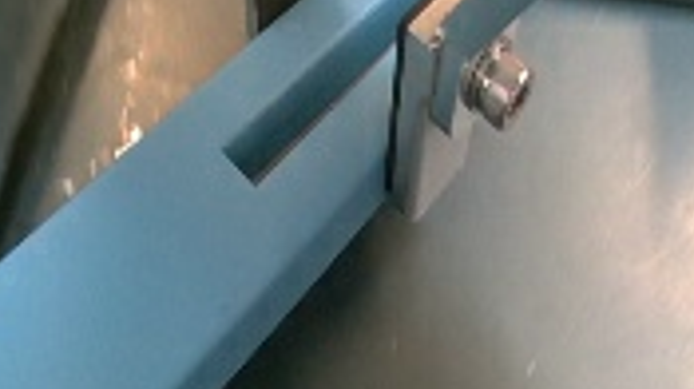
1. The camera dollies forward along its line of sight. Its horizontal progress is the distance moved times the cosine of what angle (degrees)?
roughly 52 degrees
